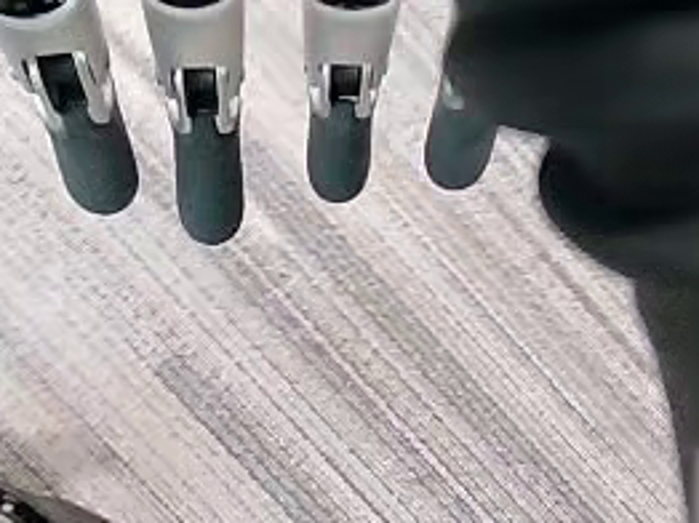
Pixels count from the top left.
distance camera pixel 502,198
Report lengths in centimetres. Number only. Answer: 52.3
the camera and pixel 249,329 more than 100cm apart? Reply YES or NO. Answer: NO
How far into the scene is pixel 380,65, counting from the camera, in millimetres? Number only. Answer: 153
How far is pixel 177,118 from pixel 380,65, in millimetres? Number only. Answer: 39
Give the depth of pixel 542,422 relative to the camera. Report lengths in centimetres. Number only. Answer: 48.6
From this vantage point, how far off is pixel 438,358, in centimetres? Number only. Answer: 47.3
